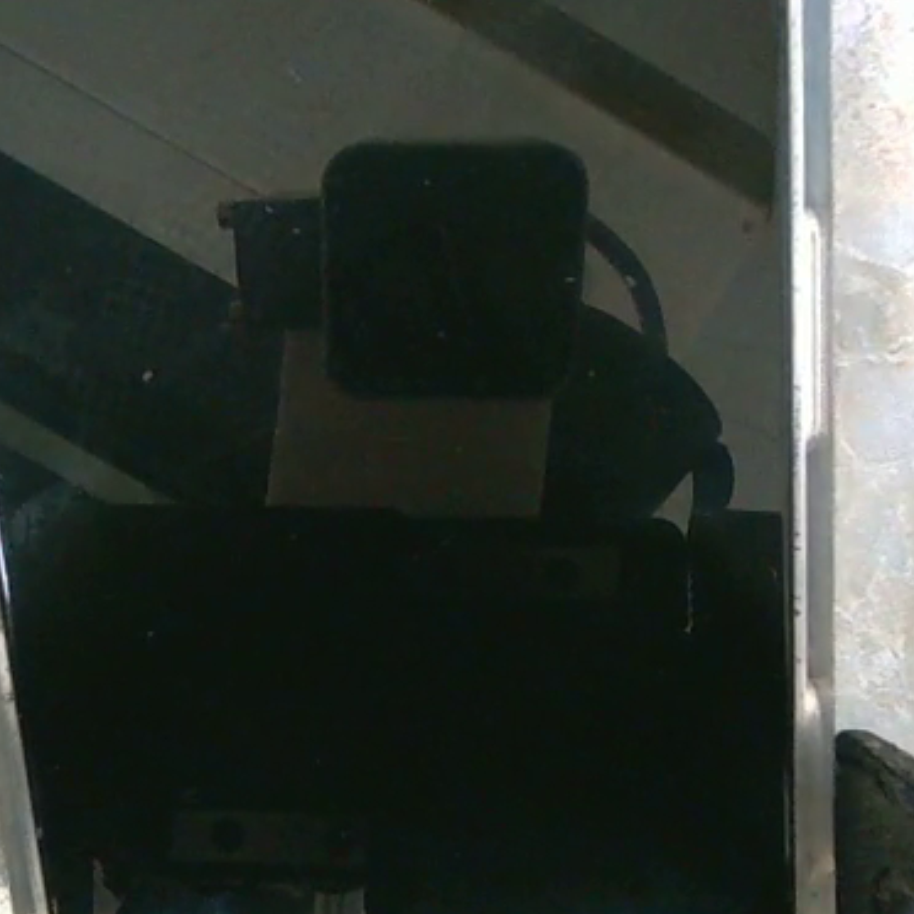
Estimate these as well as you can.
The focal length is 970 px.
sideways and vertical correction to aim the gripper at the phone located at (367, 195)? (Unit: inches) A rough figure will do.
0 to the left and 2 up

